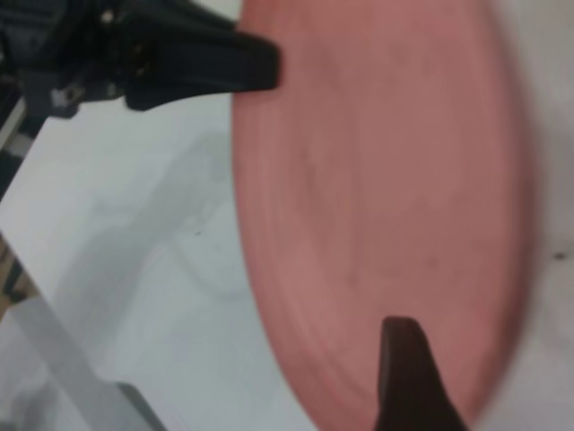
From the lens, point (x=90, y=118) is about 70.9 cm away.
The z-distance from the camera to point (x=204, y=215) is 49.1 cm.
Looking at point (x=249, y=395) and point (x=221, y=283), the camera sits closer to point (x=249, y=395).
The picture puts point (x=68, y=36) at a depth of 28.1 cm.
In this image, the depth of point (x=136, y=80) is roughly 29.5 cm.
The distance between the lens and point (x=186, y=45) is 28.2 cm.
